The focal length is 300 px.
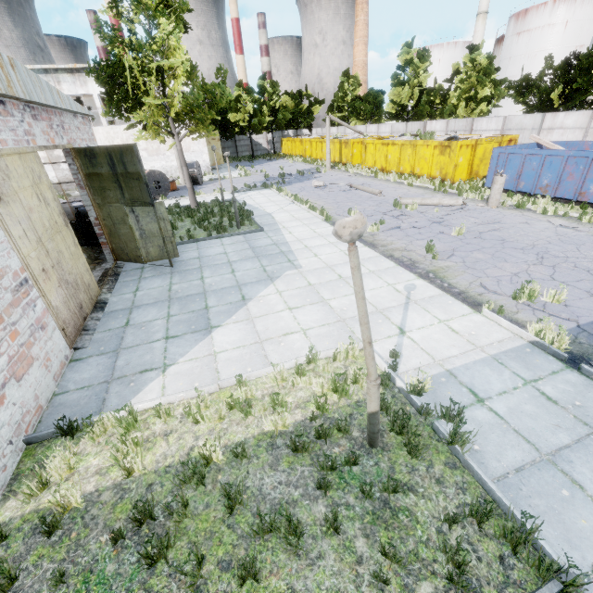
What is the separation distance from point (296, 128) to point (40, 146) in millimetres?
56021

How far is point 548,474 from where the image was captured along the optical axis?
12.3ft

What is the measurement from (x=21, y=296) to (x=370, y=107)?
49622mm

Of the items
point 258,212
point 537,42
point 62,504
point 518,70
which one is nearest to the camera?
point 62,504

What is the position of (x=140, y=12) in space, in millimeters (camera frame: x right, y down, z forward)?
(-6969, -12676, 13234)

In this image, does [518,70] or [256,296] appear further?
[518,70]

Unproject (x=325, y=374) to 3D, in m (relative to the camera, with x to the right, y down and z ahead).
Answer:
(0.49, 1.32, 5.01)

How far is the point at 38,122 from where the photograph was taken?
7516 mm

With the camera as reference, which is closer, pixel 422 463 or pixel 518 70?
pixel 422 463

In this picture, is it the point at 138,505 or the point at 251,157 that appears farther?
the point at 251,157

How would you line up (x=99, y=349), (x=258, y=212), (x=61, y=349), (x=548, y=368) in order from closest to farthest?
(x=548, y=368), (x=61, y=349), (x=99, y=349), (x=258, y=212)

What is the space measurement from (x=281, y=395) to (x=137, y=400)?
2580 mm

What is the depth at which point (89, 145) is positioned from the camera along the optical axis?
11.2 metres

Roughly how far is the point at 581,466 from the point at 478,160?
2098 cm

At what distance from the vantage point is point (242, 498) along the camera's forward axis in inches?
139

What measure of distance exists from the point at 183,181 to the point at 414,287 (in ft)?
89.1

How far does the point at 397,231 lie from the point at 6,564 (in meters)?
13.0

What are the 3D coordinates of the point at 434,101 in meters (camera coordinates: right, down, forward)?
(15.13, -21.44, 32.59)

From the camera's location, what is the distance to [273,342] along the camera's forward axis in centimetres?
649

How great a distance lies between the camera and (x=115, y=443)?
164 inches

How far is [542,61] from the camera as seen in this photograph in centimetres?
4509

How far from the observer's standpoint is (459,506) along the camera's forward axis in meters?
3.53

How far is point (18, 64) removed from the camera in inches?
261
